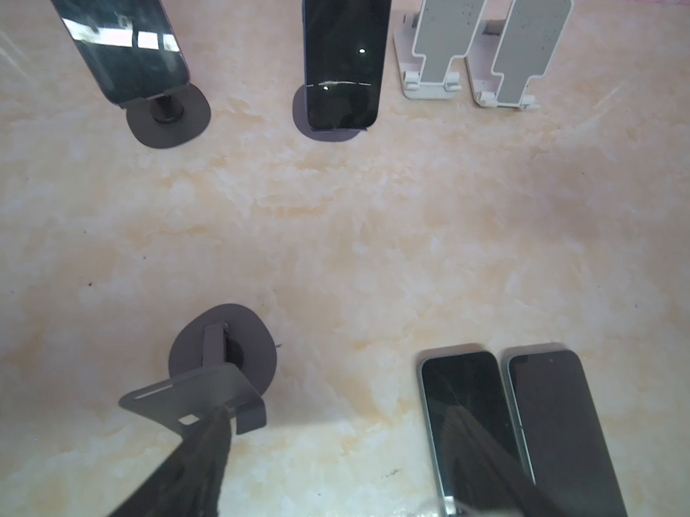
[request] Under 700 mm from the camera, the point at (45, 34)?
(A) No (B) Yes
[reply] B
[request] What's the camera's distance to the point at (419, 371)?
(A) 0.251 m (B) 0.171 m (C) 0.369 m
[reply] A
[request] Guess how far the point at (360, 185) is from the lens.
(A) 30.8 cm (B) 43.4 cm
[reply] A
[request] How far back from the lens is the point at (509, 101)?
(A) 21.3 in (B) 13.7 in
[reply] B
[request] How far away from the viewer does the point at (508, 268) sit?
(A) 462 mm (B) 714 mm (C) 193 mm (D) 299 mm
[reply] D
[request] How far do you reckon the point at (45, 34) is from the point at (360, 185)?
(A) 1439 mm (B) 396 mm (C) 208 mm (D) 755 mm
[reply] B
